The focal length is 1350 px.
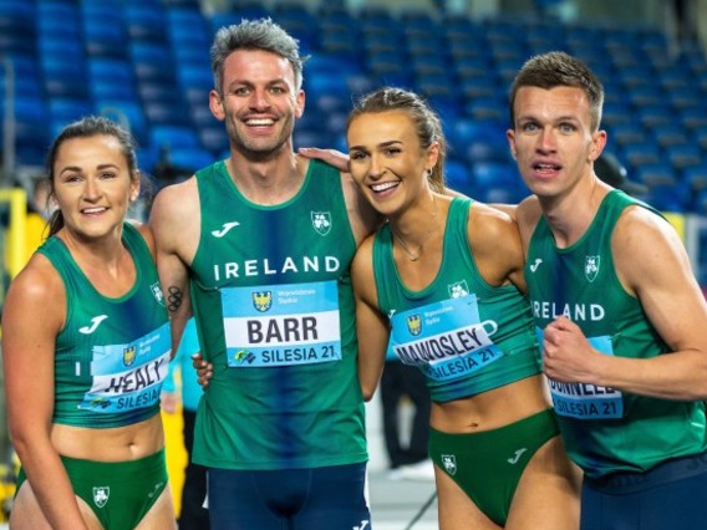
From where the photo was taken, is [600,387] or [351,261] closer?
[600,387]

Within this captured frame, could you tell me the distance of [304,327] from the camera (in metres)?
3.49

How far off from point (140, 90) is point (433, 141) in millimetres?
9866

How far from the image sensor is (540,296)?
3177mm

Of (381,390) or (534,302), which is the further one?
(381,390)

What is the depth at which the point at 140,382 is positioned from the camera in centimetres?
326

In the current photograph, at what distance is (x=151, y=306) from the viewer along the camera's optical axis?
3.32 metres

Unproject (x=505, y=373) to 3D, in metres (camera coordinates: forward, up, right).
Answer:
(3.46, -0.28, 0.39)

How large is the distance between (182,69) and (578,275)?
1095cm

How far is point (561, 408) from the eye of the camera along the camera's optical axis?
315cm

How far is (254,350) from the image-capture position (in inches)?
138

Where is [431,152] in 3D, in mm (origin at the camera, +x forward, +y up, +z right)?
(3501, 292, 202)

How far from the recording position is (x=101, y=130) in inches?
131

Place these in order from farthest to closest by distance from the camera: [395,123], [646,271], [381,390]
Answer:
[381,390] → [395,123] → [646,271]

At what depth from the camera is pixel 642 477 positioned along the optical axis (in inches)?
119

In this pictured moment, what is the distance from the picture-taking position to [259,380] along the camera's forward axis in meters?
3.51

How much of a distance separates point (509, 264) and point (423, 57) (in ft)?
40.5

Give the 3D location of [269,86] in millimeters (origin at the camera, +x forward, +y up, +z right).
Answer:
(3496, 463, -218)

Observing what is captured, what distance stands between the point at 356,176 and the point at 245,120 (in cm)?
33

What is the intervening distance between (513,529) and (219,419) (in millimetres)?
811

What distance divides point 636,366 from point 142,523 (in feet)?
4.24

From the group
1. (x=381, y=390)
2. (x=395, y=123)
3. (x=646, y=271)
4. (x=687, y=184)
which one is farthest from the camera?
(x=687, y=184)

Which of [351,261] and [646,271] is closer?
[646,271]
